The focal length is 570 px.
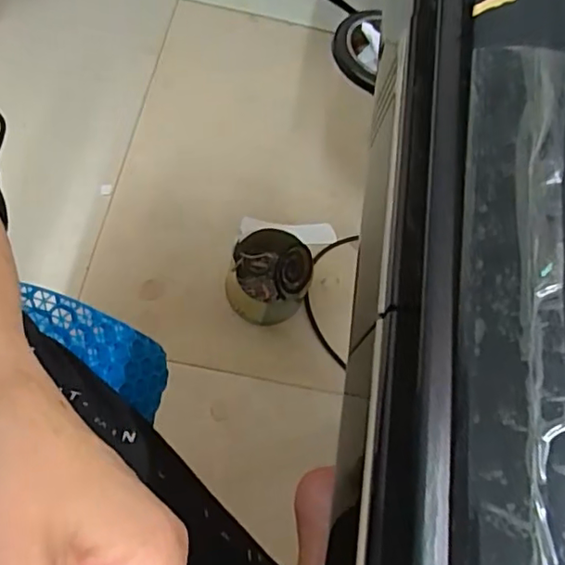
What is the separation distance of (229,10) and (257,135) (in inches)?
12.73

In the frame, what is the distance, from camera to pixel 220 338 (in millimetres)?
959

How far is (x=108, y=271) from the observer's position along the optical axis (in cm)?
94.9

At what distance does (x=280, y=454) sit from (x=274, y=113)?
62.8 centimetres

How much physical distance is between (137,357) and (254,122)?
0.714 meters

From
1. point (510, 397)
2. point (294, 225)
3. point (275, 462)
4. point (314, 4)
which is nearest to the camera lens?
point (510, 397)

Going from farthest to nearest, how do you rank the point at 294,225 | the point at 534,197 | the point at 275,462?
the point at 294,225 → the point at 275,462 → the point at 534,197

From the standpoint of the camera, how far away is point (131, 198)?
1.015 m

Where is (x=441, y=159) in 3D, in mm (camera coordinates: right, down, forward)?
(61, -48, 222)

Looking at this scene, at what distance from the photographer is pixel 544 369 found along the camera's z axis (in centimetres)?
17.5

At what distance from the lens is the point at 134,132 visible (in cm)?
106.6

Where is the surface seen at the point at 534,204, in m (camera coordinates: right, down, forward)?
(0.085, -0.026, 0.195)

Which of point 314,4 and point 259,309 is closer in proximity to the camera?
point 259,309

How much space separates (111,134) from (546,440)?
103.1cm

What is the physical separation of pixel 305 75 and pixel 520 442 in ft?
3.521

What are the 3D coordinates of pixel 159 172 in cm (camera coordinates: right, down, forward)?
(-22.6, -20.2, 104.3)

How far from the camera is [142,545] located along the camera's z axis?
157mm

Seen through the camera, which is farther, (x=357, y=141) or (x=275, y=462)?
(x=357, y=141)

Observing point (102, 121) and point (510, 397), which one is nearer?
point (510, 397)

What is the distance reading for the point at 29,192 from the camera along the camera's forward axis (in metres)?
0.963

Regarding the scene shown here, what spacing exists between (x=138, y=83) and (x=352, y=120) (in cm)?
42.2

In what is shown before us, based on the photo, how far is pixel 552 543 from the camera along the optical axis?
0.156 meters

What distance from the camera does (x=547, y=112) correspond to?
0.211 meters
